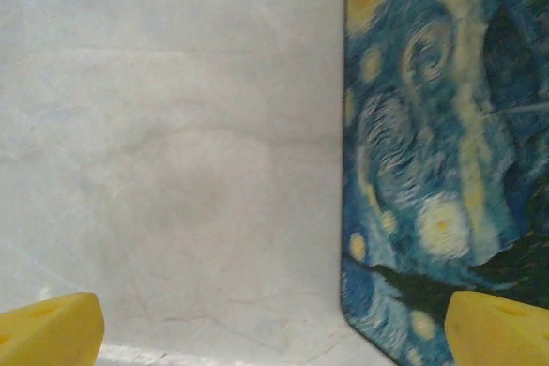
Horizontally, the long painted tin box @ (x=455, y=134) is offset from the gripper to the right.
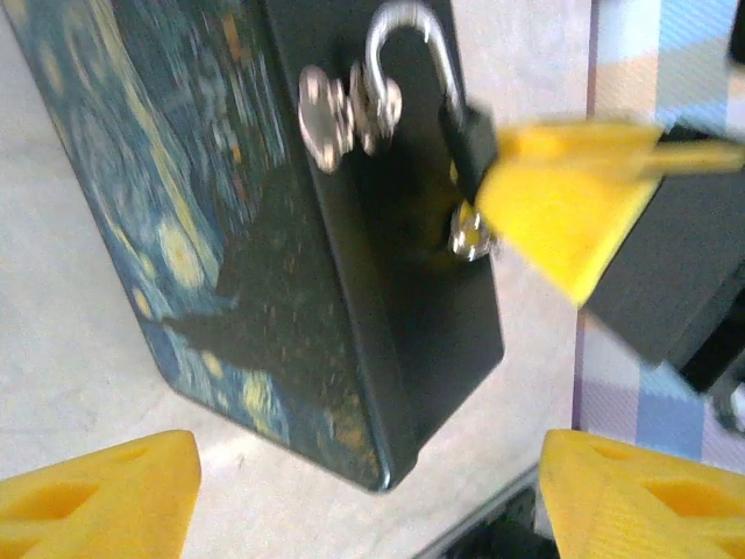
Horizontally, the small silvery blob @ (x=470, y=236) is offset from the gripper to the right.
